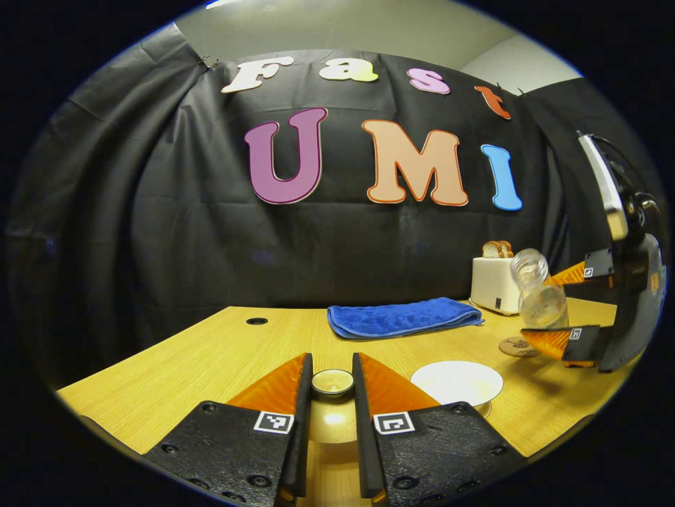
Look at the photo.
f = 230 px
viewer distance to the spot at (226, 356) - 11 inches
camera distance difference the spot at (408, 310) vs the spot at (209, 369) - 11 inches
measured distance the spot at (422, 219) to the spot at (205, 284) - 27 inches
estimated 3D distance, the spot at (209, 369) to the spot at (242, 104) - 35 inches
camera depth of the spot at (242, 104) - 24 inches
